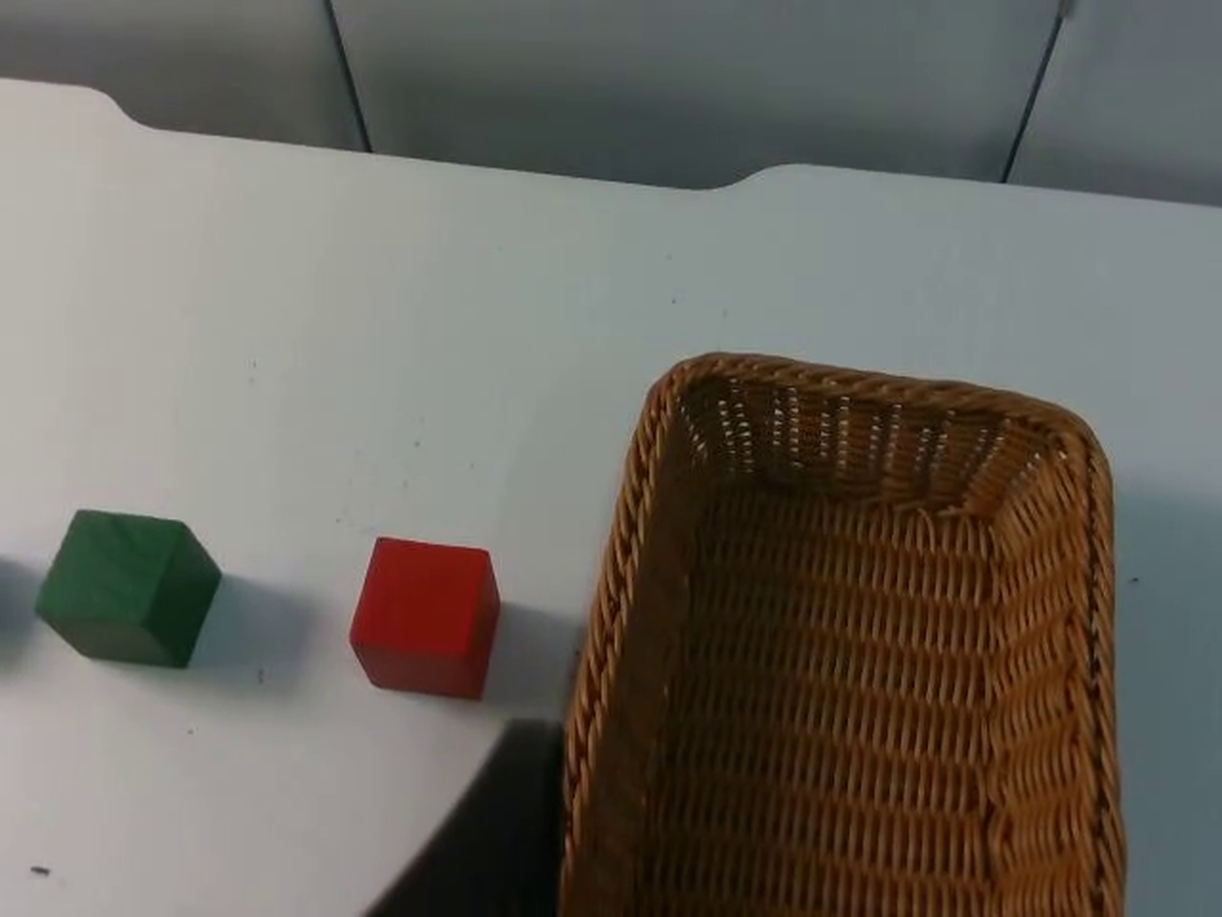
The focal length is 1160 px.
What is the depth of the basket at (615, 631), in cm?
44.2
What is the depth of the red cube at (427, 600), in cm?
51.4
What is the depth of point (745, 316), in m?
0.619
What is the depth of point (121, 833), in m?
0.486
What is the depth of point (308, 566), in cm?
54.9
